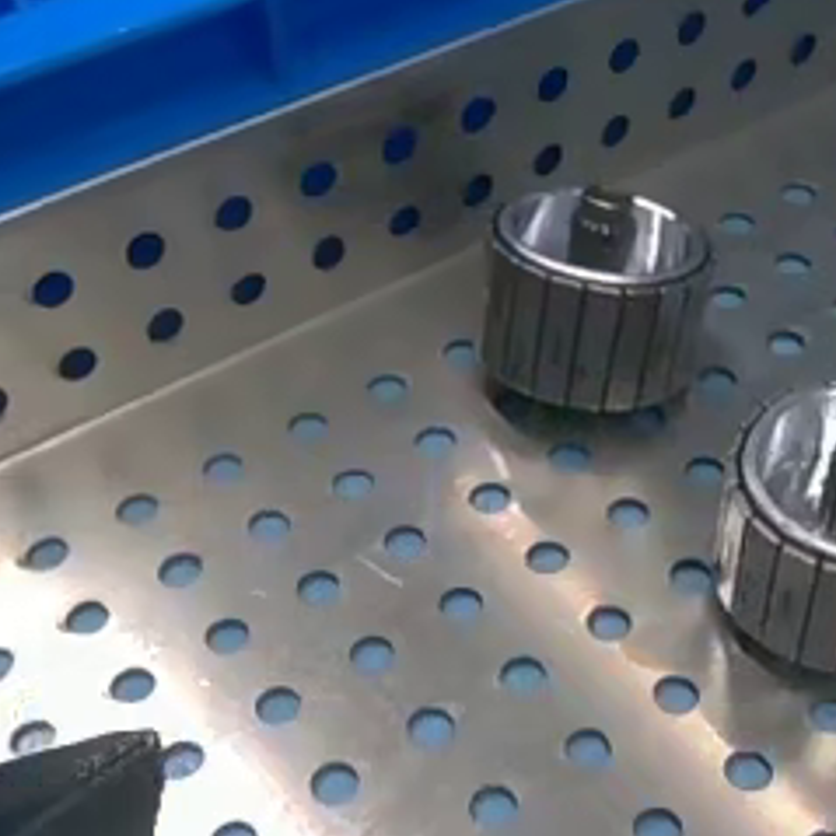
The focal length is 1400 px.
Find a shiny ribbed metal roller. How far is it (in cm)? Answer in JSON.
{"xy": [596, 267], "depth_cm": 24.2}
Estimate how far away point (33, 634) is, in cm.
22.2
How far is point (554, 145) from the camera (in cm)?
27.9
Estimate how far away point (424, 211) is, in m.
0.267
